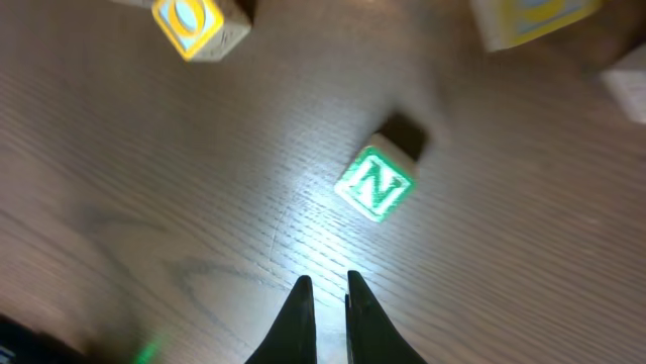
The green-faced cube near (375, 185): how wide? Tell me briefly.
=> Somewhere near 0.029 m.
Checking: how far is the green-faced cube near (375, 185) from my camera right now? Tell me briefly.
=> About 0.157 m.
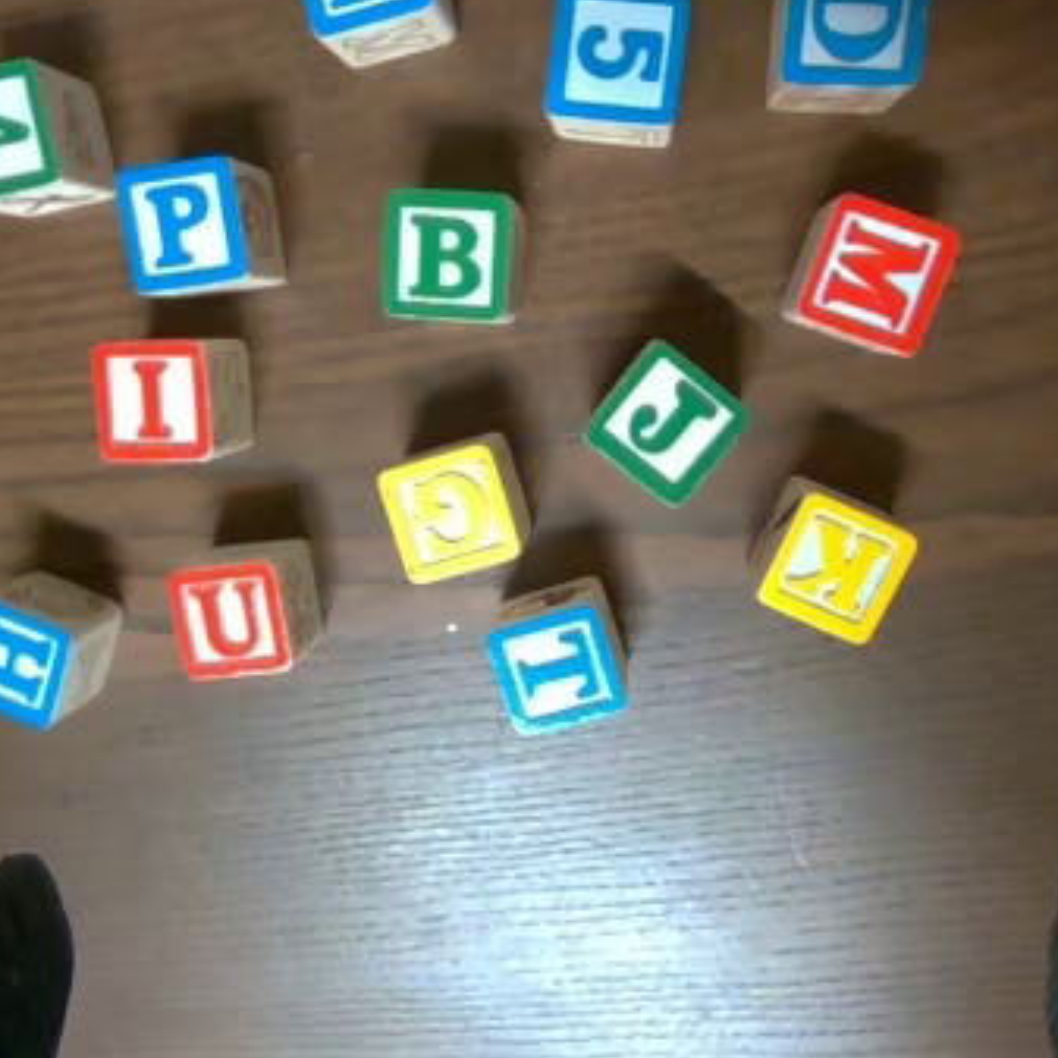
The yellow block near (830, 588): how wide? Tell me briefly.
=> Somewhere near 0.031 m.
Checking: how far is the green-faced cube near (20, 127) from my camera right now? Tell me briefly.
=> About 0.249 m.
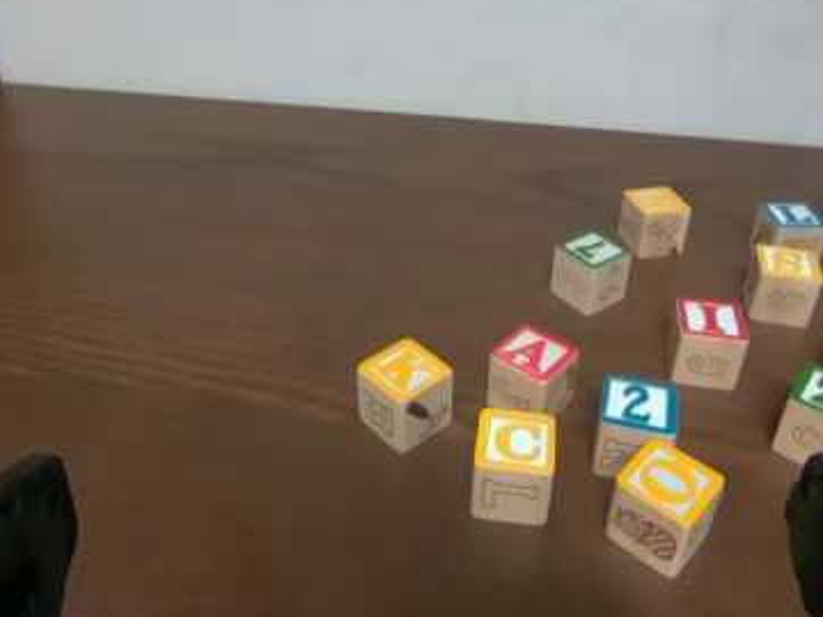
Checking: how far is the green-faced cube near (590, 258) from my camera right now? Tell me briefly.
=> About 0.389 m.
